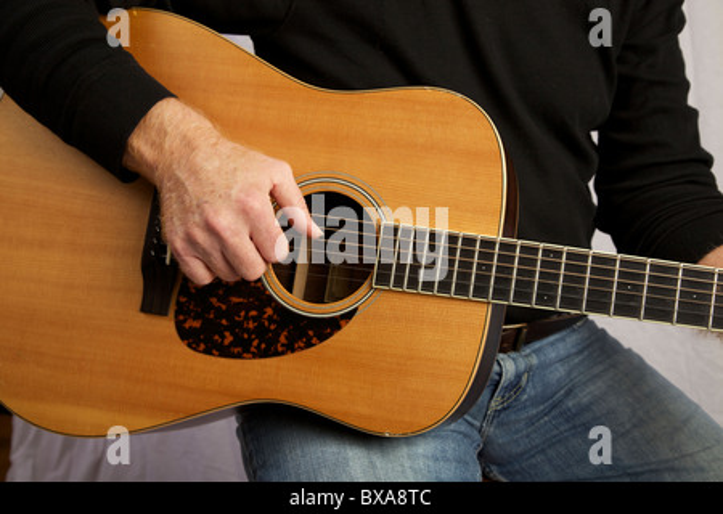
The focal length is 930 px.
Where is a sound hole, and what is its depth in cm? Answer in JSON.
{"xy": [330, 251], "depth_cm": 85.6}
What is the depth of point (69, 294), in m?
0.863
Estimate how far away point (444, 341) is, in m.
0.828
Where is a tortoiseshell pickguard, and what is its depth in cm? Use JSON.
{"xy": [246, 322], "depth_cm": 85.2}
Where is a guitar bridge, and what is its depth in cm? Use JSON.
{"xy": [156, 267], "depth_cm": 85.6}
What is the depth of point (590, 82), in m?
0.985
